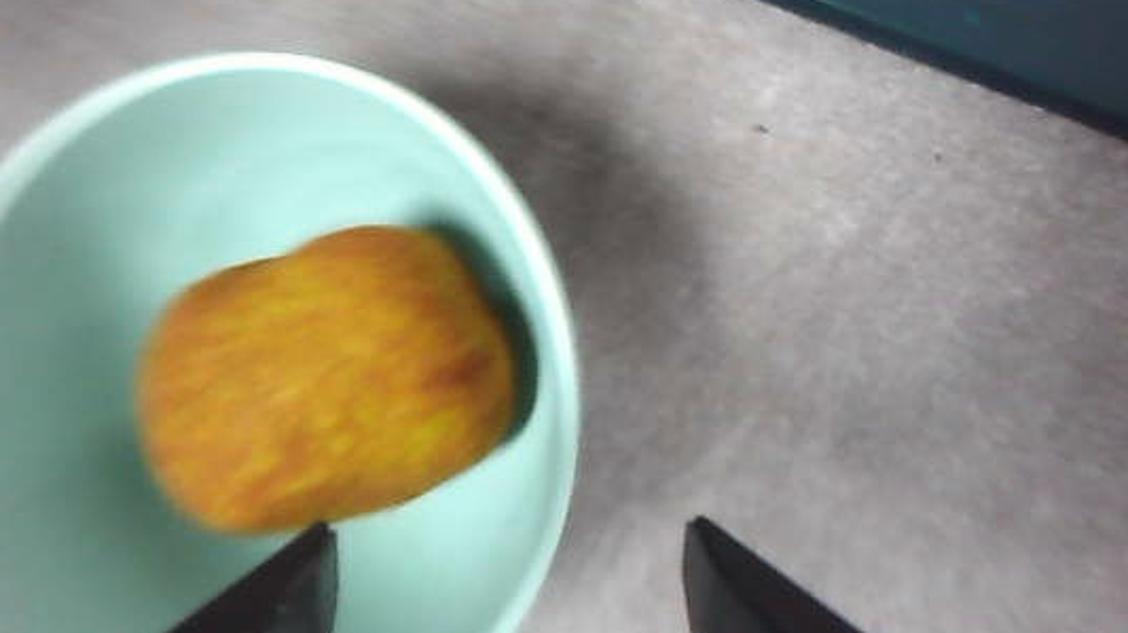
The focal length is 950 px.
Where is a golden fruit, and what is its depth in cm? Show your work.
Position in the image: (326, 375)
Opposite edges: (143, 446), (503, 321)
Apparent size = sqrt((503 - 143)**2 + (446 - 321)**2) = 381 px
Actual size ~ 6.9 cm
Depth = focal length * actual size / apparent size = 950 * 6.9 / 381 = 17.2 cm
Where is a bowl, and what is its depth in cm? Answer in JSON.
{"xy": [45, 348], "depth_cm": 18.8}
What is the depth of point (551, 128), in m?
0.21
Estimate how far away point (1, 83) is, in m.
0.24
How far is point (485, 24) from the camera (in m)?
0.21
